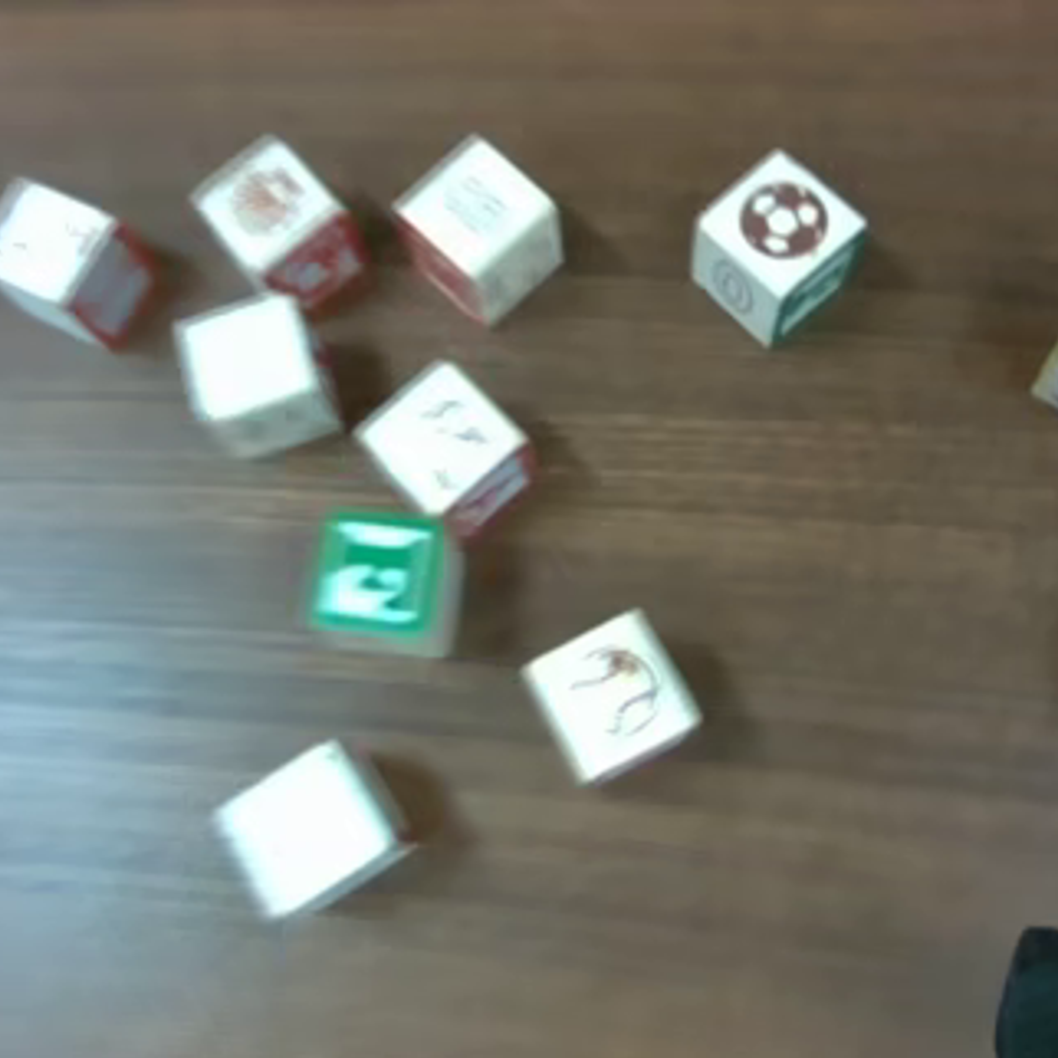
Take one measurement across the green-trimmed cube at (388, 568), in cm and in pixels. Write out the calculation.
Physical span: about 3.4 cm
Endpoints: (378, 649), (396, 512)
Span in the image = sqrt((396 - 378)^2 + (649 - 512)^2) = 138 px
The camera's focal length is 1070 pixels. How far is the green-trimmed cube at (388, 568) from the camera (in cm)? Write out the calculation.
Depth = focal length * physical span / span in the image = 1070 * 3.4 / 138 = 26.4 cm
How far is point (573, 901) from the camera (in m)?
0.26
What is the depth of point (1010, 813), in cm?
25.7
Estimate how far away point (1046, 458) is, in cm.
27.7
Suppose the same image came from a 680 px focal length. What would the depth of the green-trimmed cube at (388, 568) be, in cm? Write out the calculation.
Depth = focal length * physical span / span in the image = 680 * 3.4 / 138 = 16.8 cm
